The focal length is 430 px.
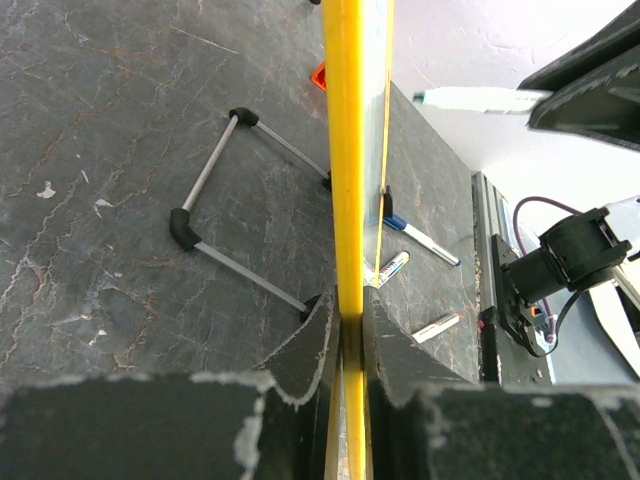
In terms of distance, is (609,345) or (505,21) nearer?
(505,21)

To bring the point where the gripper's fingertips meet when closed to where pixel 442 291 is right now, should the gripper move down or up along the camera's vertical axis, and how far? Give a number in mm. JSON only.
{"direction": "down", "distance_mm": 35}

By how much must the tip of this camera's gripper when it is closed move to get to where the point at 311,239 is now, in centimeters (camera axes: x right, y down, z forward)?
(-1.8, -1.9, 19.3)

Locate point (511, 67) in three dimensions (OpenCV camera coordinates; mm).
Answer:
(320, -288, 695)

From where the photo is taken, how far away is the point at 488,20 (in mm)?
665

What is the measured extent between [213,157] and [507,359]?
1.203 feet

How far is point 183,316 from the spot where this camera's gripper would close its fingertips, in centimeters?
12.0

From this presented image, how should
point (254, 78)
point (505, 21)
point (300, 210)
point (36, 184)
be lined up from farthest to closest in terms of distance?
point (505, 21), point (254, 78), point (300, 210), point (36, 184)

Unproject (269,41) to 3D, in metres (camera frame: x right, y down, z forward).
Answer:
(-0.053, -0.214, 0.474)

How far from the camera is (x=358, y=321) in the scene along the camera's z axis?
0.111 meters

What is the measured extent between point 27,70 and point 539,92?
0.877ft

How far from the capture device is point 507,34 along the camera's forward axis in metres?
0.670

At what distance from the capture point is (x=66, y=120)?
250mm

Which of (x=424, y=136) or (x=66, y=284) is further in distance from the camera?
(x=424, y=136)

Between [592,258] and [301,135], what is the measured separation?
0.364 meters

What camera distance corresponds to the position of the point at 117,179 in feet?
0.825

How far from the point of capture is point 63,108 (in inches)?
9.94

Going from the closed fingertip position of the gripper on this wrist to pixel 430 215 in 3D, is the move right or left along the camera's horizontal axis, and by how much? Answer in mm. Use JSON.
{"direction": "right", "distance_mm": 127}

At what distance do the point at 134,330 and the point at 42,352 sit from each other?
0.038 m

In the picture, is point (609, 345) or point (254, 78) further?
point (609, 345)

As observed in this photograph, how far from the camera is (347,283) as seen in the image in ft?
0.346

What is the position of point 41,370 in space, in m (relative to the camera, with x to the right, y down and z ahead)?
(-0.109, 0.052, 0.180)

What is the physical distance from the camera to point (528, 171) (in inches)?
31.55

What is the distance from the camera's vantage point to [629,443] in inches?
1.16

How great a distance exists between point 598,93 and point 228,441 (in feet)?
0.734

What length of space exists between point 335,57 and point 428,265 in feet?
1.323

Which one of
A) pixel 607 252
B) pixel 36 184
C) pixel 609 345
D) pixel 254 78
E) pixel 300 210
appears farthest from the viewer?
pixel 609 345
